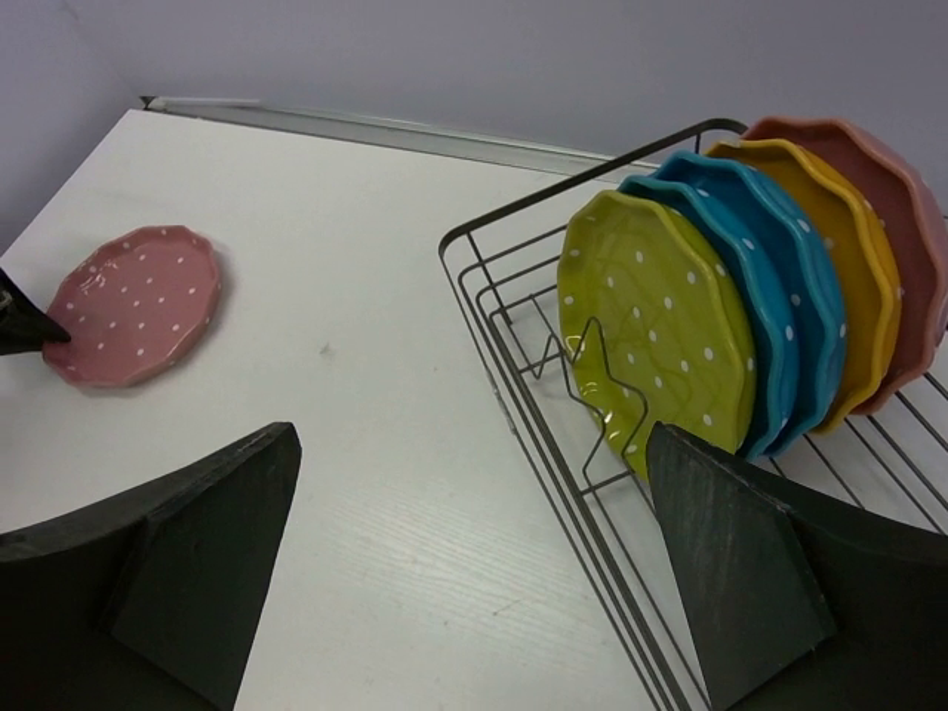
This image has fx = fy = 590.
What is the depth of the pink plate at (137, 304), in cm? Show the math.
Actual size: about 19.1 cm
Edge pixels: (64, 377), (202, 239)
Apparent size = sqrt((202 - 64)^2 + (377 - 239)^2) = 195 px
Distance from the camera = focal length * actual size / apparent size = 590 * 19.1 / 195 = 57.8 cm
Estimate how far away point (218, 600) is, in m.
0.105
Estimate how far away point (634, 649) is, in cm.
37.6
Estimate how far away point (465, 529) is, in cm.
43.5
